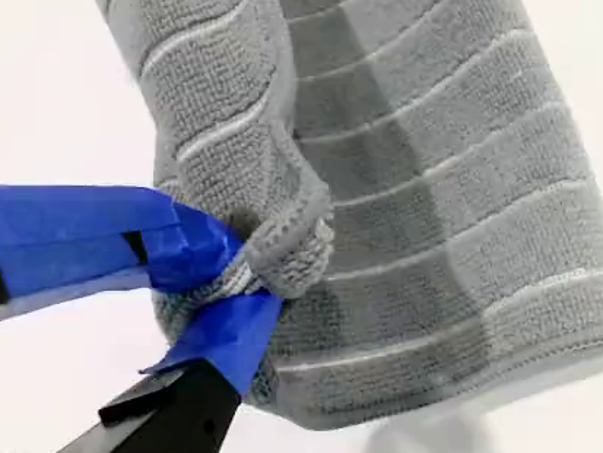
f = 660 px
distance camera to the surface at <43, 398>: 259 mm
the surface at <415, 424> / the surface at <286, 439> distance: 43 mm
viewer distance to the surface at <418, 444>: 206 mm
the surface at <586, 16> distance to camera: 195 mm
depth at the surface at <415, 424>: 207 mm
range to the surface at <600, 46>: 192 mm
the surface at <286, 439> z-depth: 220 mm
